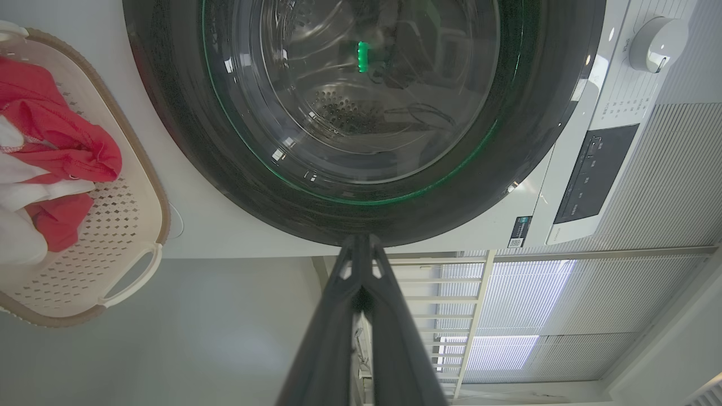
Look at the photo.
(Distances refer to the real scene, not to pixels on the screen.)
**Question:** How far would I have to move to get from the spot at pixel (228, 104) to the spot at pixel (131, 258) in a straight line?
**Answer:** roughly 27.2 cm

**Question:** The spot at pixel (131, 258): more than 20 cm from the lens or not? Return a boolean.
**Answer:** true

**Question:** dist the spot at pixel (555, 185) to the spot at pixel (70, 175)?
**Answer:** roughly 63.7 cm

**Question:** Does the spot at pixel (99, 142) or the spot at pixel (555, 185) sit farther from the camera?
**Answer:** the spot at pixel (555, 185)

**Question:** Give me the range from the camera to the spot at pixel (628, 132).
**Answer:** roughly 35.9 cm

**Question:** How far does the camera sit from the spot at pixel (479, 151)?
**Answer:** roughly 34.5 cm

